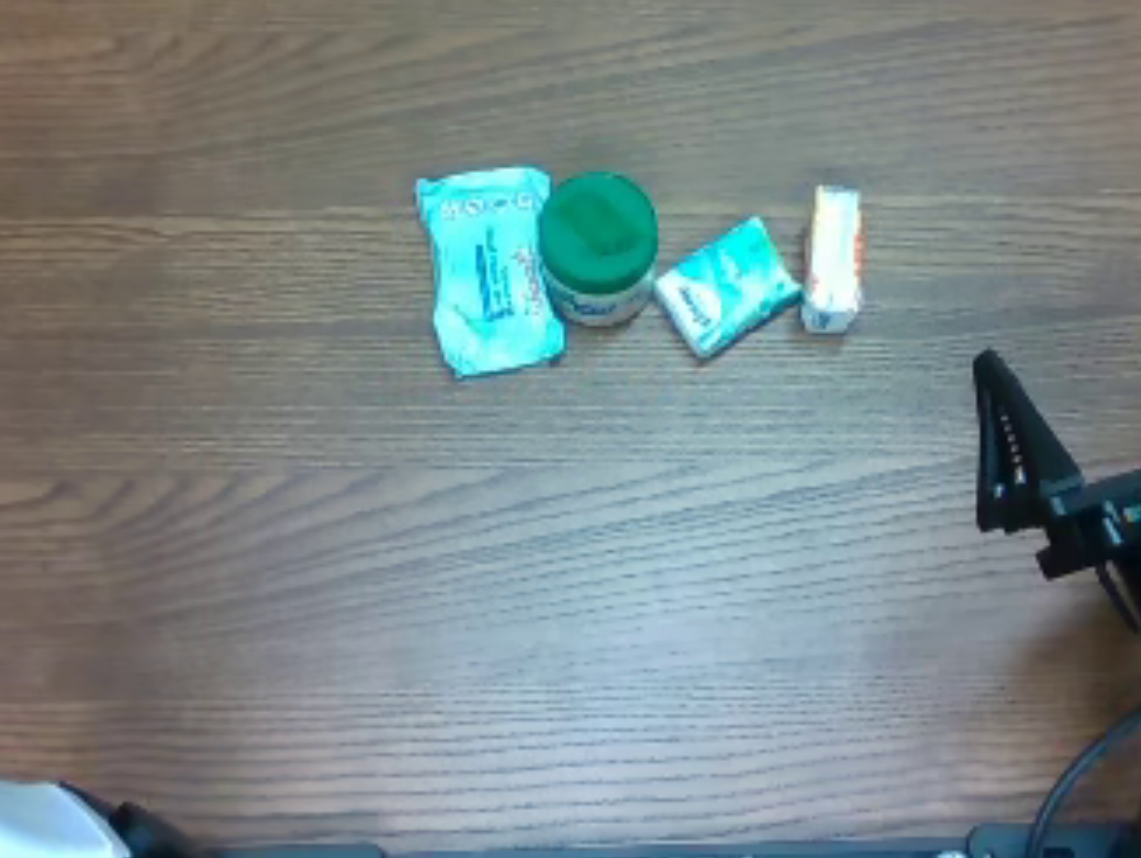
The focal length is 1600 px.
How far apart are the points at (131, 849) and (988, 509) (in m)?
0.400
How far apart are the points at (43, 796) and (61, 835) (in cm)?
3.0
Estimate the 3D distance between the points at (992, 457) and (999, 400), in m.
0.028
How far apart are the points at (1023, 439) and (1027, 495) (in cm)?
2.5
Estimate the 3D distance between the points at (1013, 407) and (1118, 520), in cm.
6.5
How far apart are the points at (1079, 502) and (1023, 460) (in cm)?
2.9
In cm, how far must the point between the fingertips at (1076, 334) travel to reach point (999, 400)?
6.0
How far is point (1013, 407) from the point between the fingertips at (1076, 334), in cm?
6.6
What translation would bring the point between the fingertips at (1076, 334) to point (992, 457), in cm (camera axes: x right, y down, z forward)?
-4.4, 5.5, -2.0
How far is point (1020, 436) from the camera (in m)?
0.693
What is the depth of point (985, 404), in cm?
73.1
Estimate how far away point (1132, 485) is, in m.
0.679
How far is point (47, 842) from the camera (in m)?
0.632
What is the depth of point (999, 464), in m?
0.727
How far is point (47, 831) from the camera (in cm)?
64.1
